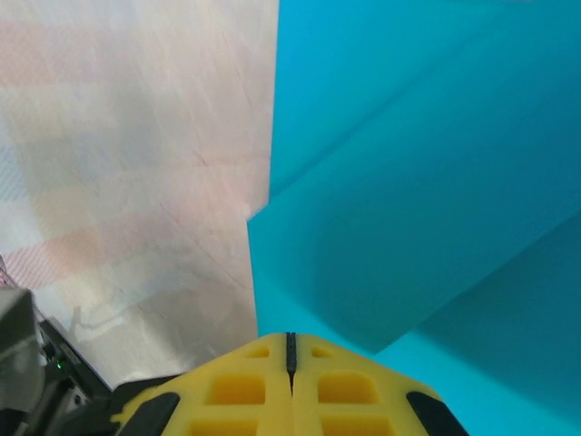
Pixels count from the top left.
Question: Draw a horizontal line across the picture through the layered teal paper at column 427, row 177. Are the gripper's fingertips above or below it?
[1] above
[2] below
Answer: 2

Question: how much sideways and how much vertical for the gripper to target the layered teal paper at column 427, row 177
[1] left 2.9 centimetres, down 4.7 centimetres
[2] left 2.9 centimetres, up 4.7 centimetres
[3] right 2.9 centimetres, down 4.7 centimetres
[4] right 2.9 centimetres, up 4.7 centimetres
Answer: 4

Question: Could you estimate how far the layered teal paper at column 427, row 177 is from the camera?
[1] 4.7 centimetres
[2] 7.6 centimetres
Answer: 2

